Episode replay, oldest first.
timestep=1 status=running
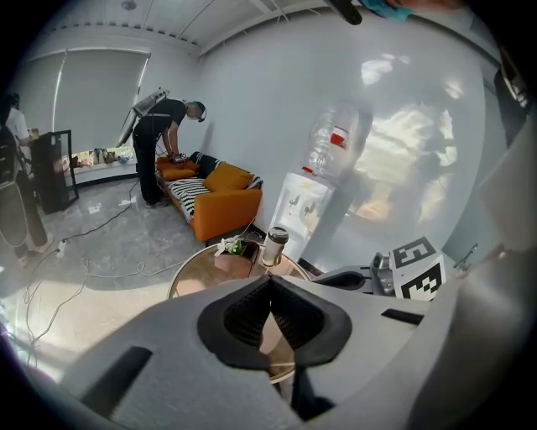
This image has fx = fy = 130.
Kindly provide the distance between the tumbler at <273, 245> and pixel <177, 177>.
About 58.7 inches.
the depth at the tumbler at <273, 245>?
About 19.9 inches.
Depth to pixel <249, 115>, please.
About 46.1 inches.
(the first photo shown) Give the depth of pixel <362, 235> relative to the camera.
About 33.0 inches.
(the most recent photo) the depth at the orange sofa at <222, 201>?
About 36.7 inches.
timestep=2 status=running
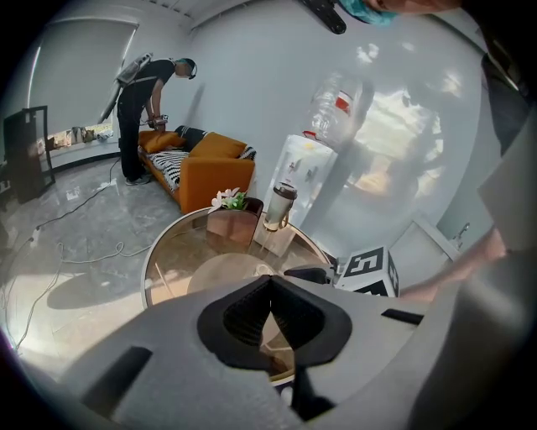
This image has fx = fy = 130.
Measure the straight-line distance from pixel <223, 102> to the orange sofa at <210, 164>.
About 39.2 inches.
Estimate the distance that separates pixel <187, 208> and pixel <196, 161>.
About 12.7 inches.
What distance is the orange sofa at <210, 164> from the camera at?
About 29.5 inches.
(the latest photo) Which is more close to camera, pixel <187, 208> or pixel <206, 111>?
Pixel <187, 208>.
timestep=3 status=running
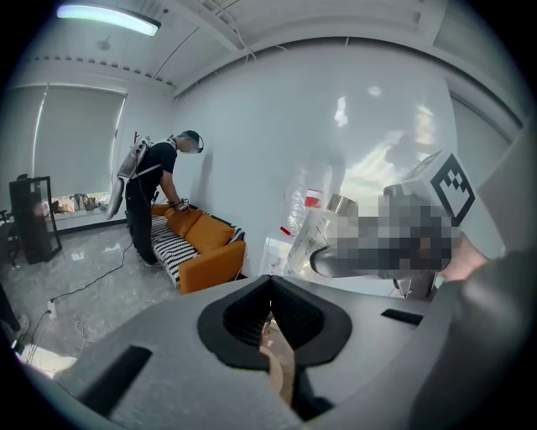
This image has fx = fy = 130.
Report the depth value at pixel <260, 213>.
About 45.7 inches.
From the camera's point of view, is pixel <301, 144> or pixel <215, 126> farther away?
Pixel <215, 126>.
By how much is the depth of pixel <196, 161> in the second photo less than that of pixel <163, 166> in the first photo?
25.9 inches.
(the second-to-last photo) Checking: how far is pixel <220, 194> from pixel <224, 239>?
About 5.9 inches.
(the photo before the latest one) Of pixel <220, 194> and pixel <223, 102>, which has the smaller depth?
Pixel <220, 194>.
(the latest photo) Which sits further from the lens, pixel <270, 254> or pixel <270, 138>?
Pixel <270, 138>.
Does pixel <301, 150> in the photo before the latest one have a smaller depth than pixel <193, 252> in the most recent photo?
Yes.
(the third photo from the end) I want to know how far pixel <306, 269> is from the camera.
About 46.8 inches.
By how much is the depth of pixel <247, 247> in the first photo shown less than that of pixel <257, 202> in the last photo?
25.8 inches.
